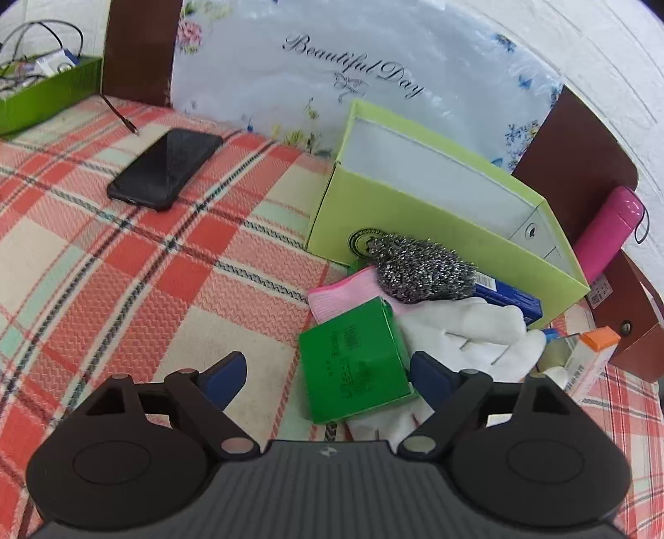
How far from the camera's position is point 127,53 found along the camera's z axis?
29.9cm

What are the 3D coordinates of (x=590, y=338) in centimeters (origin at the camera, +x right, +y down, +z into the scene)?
(18.7, 4.1, 15.7)

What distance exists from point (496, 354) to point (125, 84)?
58.9cm

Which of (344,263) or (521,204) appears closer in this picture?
(344,263)

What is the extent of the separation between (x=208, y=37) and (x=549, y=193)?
0.505m

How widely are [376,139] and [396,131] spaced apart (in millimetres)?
25

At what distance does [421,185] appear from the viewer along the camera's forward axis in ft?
1.134

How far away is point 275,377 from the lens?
18.5 cm

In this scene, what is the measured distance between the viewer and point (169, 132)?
0.300 m

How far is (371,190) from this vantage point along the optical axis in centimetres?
19.9

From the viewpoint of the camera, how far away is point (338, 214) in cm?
22.0

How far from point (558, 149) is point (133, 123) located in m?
0.557

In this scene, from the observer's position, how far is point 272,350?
196 millimetres

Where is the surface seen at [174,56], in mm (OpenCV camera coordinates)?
(-209, -306, 301)

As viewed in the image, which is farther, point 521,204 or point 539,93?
point 521,204

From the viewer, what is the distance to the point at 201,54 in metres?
0.300

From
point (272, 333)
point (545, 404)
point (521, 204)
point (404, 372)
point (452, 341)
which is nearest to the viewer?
point (545, 404)

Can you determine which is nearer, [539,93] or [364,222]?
[364,222]

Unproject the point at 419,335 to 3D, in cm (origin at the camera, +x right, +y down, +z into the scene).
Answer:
(5.5, 3.3, 17.7)

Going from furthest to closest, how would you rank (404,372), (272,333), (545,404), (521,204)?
(521,204), (272,333), (404,372), (545,404)

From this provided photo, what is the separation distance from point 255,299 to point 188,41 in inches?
14.25

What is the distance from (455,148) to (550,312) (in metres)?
0.210

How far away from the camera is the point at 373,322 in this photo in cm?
16.9
